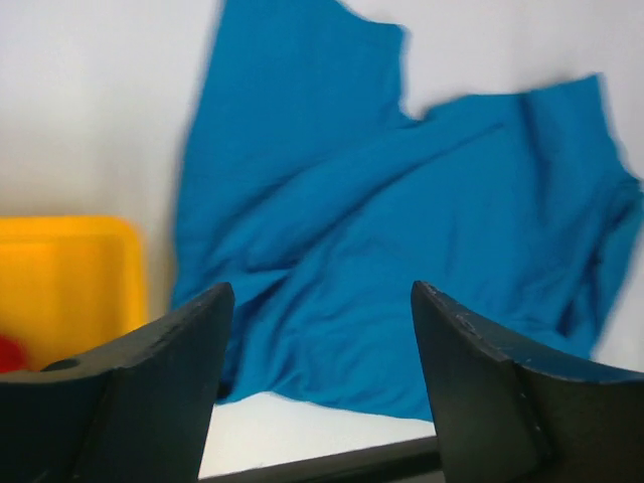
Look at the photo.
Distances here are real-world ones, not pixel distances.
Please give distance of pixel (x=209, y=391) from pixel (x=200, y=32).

Roughly 291 mm.

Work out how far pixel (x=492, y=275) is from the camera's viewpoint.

Roughly 383 mm.

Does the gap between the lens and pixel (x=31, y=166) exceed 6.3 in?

Yes.

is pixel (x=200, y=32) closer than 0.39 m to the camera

Yes.

